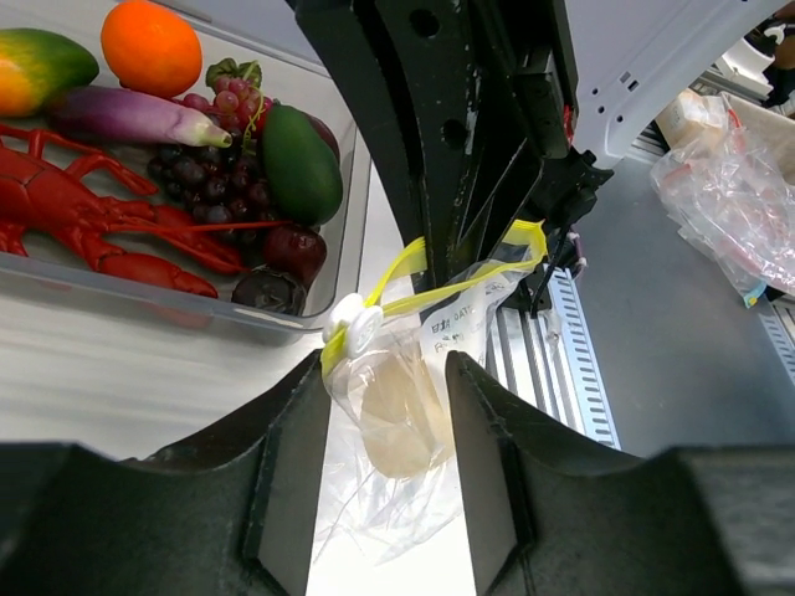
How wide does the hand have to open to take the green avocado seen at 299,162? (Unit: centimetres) Best guess: 5.6 cm.
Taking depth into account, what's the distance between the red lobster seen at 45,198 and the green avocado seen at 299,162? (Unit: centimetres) Estimated: 18.2 cm.
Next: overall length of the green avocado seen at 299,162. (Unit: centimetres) It comes to about 10.0 cm.
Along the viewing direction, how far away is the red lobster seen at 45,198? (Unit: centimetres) I'd estimate 34.0 cm.
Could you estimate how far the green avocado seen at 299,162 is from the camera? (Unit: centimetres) 38.0 cm.
